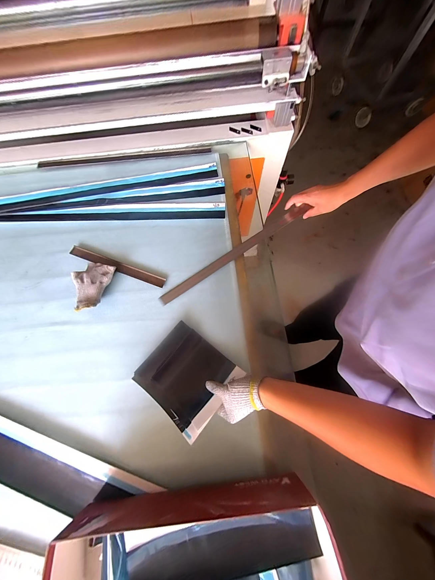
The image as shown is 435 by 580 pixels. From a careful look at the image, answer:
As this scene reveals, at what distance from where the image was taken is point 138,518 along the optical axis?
30.8cm

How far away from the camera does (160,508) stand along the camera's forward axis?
0.32 meters

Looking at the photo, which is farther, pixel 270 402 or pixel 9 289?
pixel 9 289

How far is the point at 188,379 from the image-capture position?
0.43m

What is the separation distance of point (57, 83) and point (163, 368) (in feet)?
2.50

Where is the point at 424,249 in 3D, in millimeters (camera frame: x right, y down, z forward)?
(222, -42, 230)

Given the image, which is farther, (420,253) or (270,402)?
(270,402)

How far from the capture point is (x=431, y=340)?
0.20 metres

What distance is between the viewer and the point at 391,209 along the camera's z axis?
1321mm

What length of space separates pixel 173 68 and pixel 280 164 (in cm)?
45.6

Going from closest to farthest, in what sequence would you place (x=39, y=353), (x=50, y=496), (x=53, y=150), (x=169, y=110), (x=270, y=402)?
1. (x=270, y=402)
2. (x=50, y=496)
3. (x=39, y=353)
4. (x=169, y=110)
5. (x=53, y=150)

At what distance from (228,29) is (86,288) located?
2.484 ft

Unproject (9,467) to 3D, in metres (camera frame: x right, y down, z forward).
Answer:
(-0.442, 0.378, 0.404)

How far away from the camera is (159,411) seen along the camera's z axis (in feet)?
1.43

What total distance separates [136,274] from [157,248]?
0.317 ft

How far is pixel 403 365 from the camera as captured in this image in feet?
0.78

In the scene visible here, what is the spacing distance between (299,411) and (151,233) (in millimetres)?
546

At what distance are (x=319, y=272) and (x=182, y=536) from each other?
4.724ft

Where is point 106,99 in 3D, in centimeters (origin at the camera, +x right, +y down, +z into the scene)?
(-30.7, -51.8, 56.8)

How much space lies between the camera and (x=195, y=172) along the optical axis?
0.66 metres

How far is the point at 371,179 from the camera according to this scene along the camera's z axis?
46.7cm

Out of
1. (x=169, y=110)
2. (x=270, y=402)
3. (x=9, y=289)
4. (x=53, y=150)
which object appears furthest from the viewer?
(x=53, y=150)

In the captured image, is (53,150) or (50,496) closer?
(50,496)
